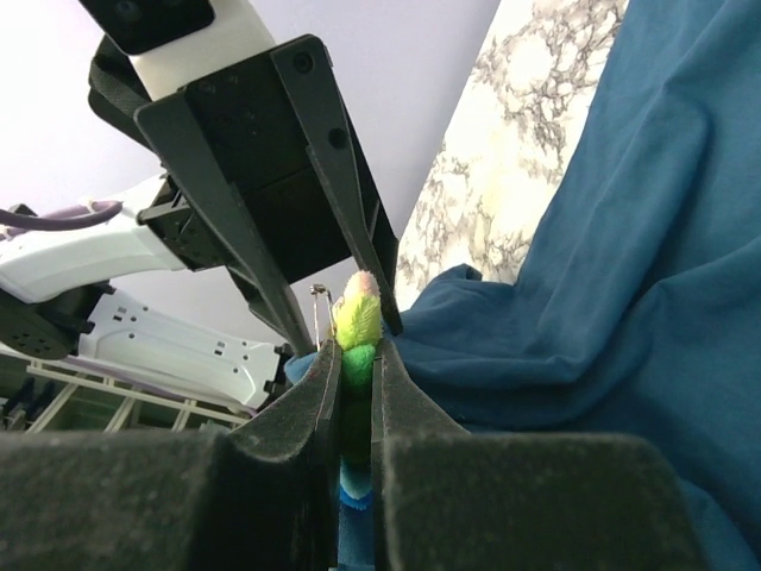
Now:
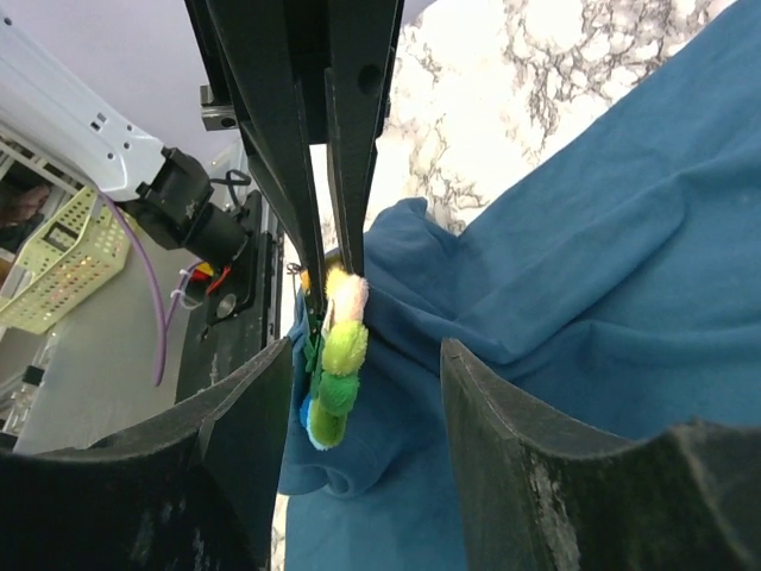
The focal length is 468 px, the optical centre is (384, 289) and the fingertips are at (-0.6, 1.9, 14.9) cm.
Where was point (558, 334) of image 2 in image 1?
[628, 318]
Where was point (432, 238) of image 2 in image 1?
[470, 294]
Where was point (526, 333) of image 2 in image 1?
[584, 334]
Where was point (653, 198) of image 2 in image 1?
[654, 122]
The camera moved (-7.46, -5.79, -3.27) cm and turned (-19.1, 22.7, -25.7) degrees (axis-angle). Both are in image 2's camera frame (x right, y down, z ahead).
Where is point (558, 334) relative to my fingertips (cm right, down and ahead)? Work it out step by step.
Match in image 1: (628, 318)
Lens distortion: small
Corrected for the turn = (628, 318) rotated by (19.1, -22.7, 25.7) degrees = (429, 223)
Shift in x = 429 - 558 = -129 px
Pixels from centre = 429 - 384 = 45 px
Depth = (focal length * move right - pixels from centre * move ahead) / shift = (468 * (-7.46) - 45 * (-3.27)) / (-129) = (-3491.28 - (-147.15)) / (-129) = -3344.13 / (-129) = 25.9 cm
Right of the camera = (x - centre x) * depth / focal length = (558 - 384) * 25.9 / 468 = 9.6 cm
Down from the camera = (y - centre y) * depth / focal length = (334 - 289) * 25.9 / 468 = 2.5 cm
Offset = (right, down, depth) - fingertips = (9.6, 2.5, 25.9) - (-0.6, 1.9, 14.9) = (10.2, 0.6, 11.0) cm
Would closing now pinch that exact spot? no
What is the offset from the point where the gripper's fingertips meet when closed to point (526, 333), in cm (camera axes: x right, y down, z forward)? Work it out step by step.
Match in image 1: (584, 334)
Lens distortion: small
Corrected for the turn = (584, 334) rotated by (19.1, -22.7, 25.7) degrees = (390, 219)
Shift in x = 390 - 526 = -136 px
Pixels from centre = 390 - 384 = 6 px
Depth = (focal length * move right - pixels from centre * move ahead) / shift = (468 * (-7.46) - 6 * (-3.27)) / (-136) = (-3491.28 - (-19.62)) / (-136) = -3471.66 / (-136) = 25.5 cm
Right of the camera = (x - centre x) * depth / focal length = (526 - 384) * 25.5 / 468 = 7.7 cm
Down from the camera = (y - centre y) * depth / focal length = (333 - 289) * 25.5 / 468 = 2.4 cm
Offset = (right, down, depth) - fingertips = (7.7, 2.4, 25.5) - (-0.6, 1.9, 14.9) = (8.3, 0.5, 10.6) cm
Would closing now pinch that exact spot? no
